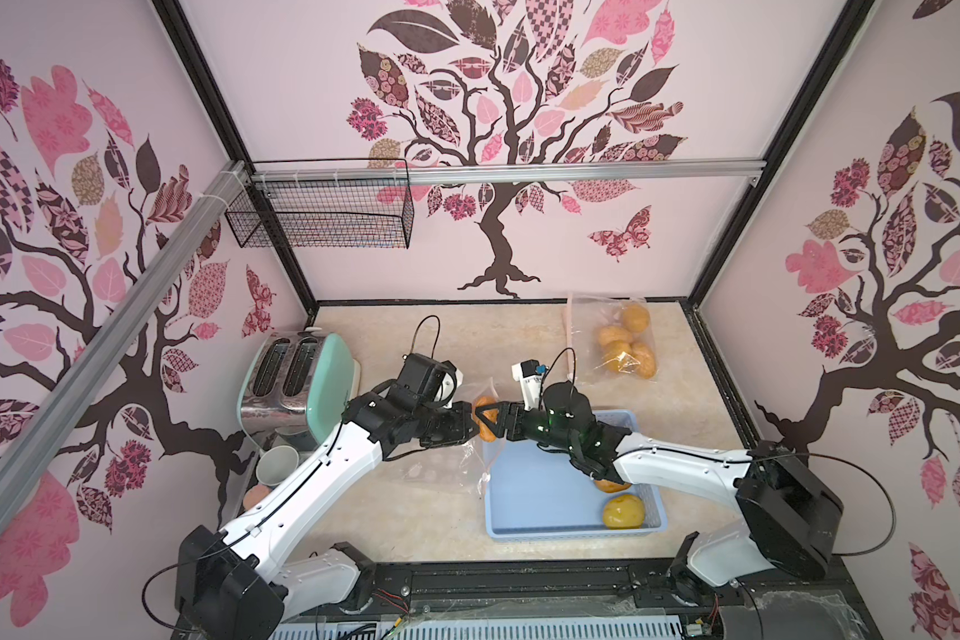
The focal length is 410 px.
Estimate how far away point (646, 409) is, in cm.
99.8
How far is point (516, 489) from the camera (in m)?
0.875
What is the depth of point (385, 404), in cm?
55.1
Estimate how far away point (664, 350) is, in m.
1.109
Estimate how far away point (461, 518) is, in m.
0.837
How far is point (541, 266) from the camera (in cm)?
120.4
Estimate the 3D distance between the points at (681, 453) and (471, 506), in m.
0.470
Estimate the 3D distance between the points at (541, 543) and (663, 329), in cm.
69.8
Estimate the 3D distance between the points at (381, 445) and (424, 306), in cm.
74.7
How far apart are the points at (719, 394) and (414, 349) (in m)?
0.823
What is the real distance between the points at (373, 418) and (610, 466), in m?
0.353
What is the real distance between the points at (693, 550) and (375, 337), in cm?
89.0
